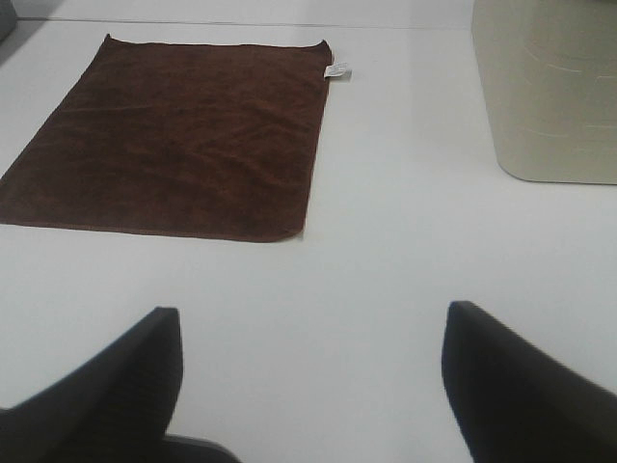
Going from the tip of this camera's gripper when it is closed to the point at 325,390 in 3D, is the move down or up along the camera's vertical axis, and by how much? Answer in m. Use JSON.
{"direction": "down", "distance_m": 0.100}

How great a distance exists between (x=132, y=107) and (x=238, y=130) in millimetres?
144

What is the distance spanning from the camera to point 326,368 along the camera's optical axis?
37.5 cm

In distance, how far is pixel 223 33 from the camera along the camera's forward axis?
72.2 cm

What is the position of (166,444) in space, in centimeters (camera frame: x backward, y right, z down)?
(-34.6, -10.1, 16.3)

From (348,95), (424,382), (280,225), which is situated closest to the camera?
(424,382)

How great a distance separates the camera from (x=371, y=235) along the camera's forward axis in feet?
1.500

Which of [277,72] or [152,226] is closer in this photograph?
[152,226]

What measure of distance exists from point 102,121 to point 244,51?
217 millimetres

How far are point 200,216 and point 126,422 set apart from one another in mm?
403

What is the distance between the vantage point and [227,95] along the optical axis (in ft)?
2.001

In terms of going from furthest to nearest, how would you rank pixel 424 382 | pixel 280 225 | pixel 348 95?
1. pixel 348 95
2. pixel 280 225
3. pixel 424 382

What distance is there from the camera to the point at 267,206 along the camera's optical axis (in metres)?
0.486

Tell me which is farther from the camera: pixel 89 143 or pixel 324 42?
pixel 324 42

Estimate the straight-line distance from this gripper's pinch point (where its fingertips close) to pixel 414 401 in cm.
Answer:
26.8

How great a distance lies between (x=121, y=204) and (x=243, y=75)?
0.247 m

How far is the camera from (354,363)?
377mm

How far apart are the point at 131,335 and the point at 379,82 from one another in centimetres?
57.2

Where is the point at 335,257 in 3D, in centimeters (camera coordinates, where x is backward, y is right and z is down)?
(-44.4, 2.4, 3.9)

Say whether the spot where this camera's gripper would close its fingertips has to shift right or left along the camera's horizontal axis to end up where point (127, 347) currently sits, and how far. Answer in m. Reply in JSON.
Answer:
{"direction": "left", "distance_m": 0.035}

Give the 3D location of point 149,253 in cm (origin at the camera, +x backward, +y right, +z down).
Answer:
(-45.9, -15.1, 3.6)

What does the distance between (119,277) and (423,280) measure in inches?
10.81

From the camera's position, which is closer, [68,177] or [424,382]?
[424,382]

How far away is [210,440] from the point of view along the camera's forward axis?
0.347 meters

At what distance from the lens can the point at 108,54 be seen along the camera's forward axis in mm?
691

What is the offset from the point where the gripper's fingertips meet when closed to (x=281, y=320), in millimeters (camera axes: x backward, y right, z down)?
(-284, -23, 57)

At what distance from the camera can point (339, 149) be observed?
0.540 metres
